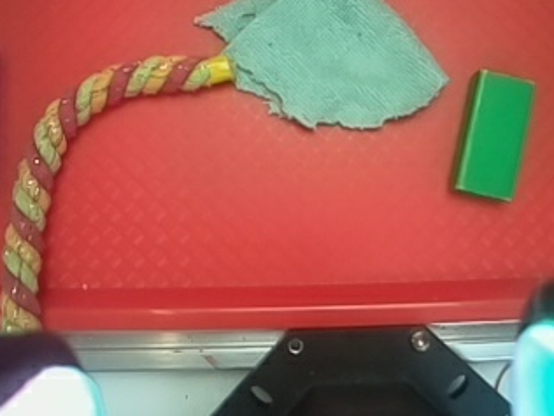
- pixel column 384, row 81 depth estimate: 28.9 cm
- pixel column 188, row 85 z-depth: 28.6 cm
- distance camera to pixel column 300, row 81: 28.9 cm
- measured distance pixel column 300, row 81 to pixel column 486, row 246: 12.7 cm
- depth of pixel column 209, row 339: 29.4 cm
